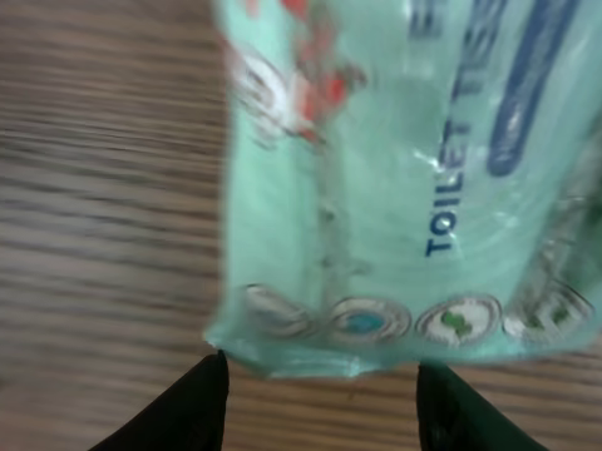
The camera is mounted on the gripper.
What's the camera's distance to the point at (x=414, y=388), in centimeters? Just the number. 11.3
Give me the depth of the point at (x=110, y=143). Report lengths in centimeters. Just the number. 8.5
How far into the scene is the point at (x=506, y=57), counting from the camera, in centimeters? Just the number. 6.5
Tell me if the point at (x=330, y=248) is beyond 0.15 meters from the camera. No.
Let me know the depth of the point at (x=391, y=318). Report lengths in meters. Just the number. 0.091
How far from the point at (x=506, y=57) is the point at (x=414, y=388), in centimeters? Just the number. 8.9
